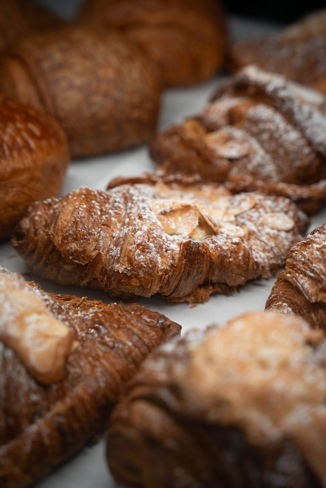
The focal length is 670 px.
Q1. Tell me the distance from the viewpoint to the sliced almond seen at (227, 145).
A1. Approximately 37.1 centimetres.

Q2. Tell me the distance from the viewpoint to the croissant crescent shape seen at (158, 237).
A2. Approximately 29.8 centimetres.

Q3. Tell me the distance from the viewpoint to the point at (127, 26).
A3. Approximately 46.9 centimetres.

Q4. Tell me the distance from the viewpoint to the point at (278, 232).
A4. Approximately 31.9 centimetres.

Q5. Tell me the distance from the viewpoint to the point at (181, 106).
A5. Approximately 47.6 centimetres.

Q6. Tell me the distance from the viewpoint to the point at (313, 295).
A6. Approximately 27.0 centimetres.

